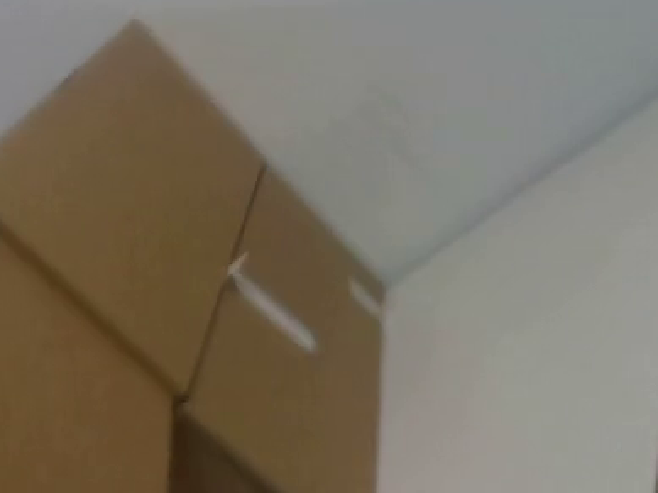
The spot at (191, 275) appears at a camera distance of 55.7 centimetres.
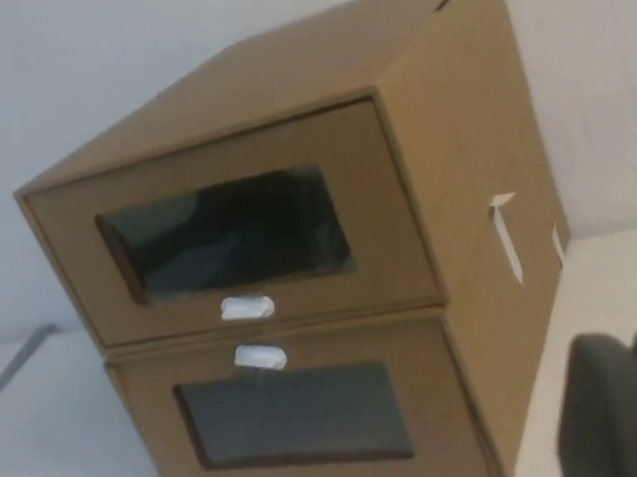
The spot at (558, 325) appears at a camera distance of 68.9 centimetres.
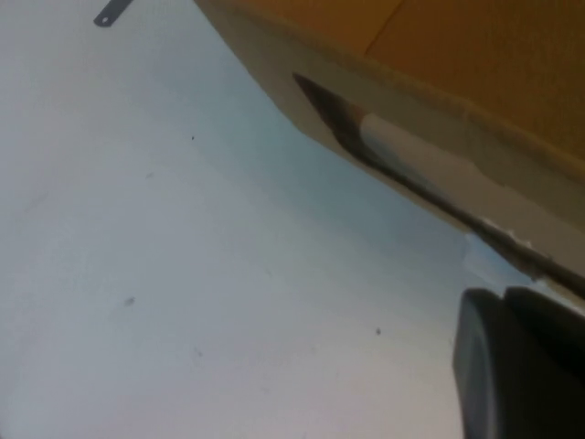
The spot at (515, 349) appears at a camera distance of 7.6 centimetres.
